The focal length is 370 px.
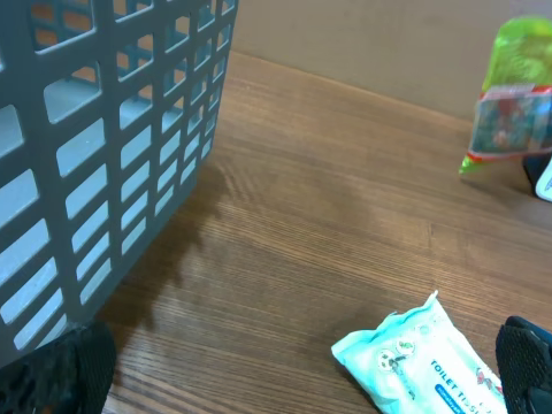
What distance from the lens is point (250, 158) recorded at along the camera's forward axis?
1.303 feet

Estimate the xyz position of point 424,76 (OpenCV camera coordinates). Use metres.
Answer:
(0.225, -0.197, 0.545)

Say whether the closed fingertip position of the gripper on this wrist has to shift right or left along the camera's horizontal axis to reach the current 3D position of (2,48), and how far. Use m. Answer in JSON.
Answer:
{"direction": "left", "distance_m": 0.076}

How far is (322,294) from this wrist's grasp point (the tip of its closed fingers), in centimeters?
19.2

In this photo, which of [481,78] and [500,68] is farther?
[481,78]

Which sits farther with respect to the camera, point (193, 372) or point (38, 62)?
point (193, 372)

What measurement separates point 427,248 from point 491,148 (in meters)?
0.151

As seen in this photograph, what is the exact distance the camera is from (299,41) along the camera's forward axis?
569mm

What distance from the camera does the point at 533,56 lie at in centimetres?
33.3

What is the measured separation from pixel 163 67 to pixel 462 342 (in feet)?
0.741

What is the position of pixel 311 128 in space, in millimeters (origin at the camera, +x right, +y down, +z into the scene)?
(44, -98, 462)

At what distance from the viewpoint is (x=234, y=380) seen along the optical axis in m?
0.228

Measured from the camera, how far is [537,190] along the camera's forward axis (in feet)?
1.398

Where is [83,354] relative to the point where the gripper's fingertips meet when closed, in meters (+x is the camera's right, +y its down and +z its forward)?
(-0.049, -0.002, -0.011)

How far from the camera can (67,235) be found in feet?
0.525

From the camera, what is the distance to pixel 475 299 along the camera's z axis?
299 millimetres

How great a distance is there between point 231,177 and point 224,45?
135mm

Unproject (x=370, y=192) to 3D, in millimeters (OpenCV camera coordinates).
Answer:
(100, -15, 385)

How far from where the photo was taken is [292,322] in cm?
26.1

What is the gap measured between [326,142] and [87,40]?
0.341 m

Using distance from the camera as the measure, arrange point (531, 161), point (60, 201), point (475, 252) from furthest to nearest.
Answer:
point (531, 161) > point (475, 252) > point (60, 201)

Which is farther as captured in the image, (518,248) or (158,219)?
(518,248)

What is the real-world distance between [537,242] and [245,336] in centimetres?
32.3

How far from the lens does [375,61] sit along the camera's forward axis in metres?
0.552

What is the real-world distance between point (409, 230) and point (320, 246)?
3.84 inches

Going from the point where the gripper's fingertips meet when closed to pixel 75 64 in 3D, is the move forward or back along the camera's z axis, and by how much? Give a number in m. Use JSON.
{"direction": "forward", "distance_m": 0.032}

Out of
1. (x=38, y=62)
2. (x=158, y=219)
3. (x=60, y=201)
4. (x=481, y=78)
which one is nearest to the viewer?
(x=38, y=62)
